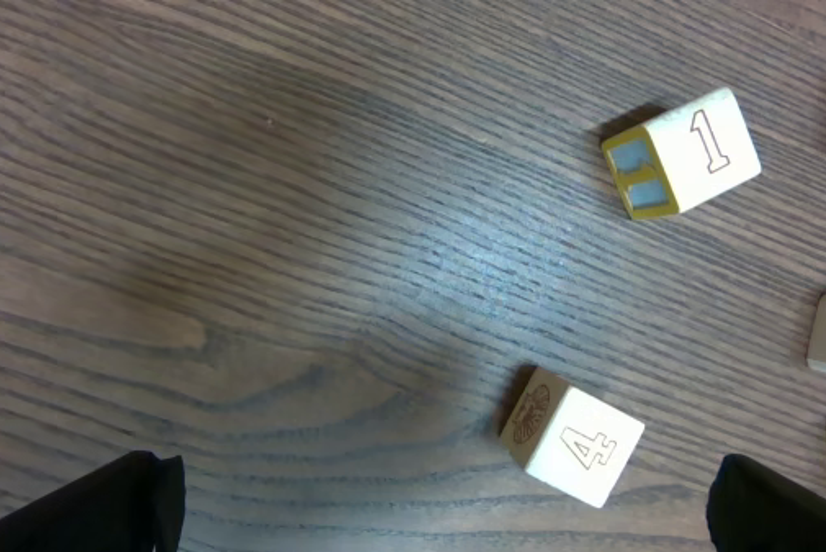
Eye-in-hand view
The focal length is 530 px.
<question>What's the grasp width for the pale block at pixel column 571, row 436 (m)? Round it. Just the number.</question>
<answer>0.04</answer>
<question>Let me know the depth of the pale block at pixel column 571, row 436. Report lengths in m. Round it. Just the number.</question>
<answer>0.16</answer>
